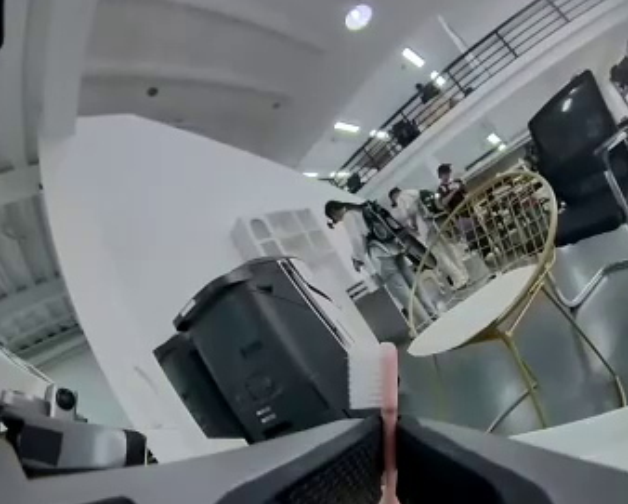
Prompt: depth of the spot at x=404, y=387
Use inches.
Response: 62.2 in

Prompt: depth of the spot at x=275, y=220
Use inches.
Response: 120.5 in

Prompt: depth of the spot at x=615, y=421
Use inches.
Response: 3.9 in

